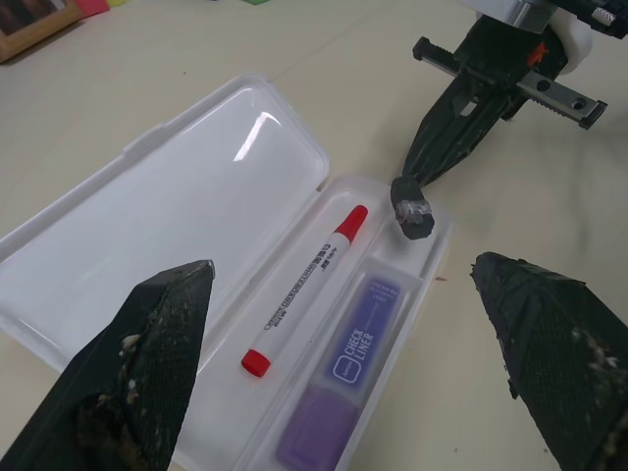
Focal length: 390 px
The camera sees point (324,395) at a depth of 18.3 cm.
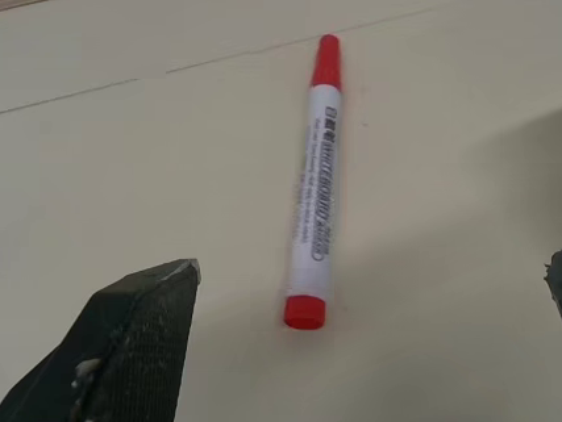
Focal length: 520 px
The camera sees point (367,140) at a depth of 21.7 cm.
